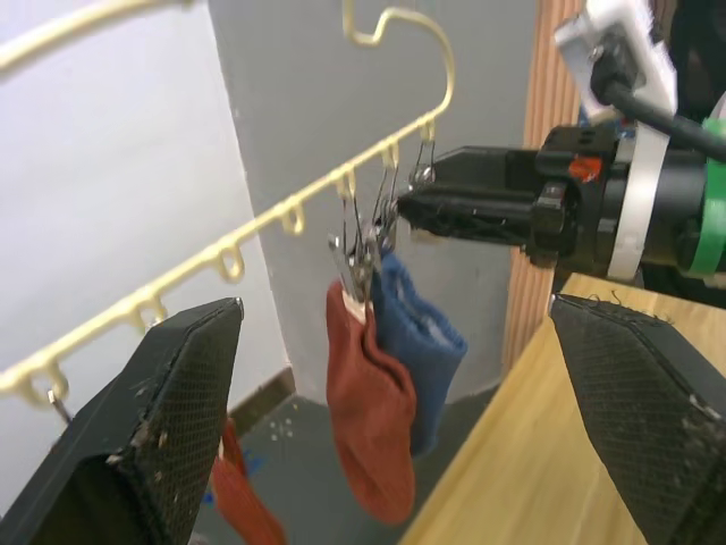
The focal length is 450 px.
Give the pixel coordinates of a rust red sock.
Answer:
(369, 410)

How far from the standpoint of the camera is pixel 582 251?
0.566 ft

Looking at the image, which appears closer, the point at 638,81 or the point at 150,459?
the point at 150,459

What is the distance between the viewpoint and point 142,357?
0.237ft

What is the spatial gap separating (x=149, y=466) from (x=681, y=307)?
57.9cm

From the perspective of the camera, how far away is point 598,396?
3.35 inches

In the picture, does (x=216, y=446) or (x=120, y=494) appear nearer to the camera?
(x=120, y=494)

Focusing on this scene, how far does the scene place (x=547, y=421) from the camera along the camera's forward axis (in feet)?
1.213

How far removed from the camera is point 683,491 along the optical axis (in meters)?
0.063

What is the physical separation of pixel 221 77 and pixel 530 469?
0.878 metres

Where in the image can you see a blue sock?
[420, 342]

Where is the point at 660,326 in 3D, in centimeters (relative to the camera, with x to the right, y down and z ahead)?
(5.3, 1.0, 7.6)

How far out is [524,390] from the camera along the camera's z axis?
0.402 m

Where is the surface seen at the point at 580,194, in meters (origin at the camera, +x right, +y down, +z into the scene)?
(0.083, -0.029, 0.166)

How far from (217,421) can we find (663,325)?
0.084 meters

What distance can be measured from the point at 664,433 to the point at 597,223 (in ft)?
0.382

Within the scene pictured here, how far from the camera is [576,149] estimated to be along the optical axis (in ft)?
0.551

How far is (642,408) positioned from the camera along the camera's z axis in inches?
2.80
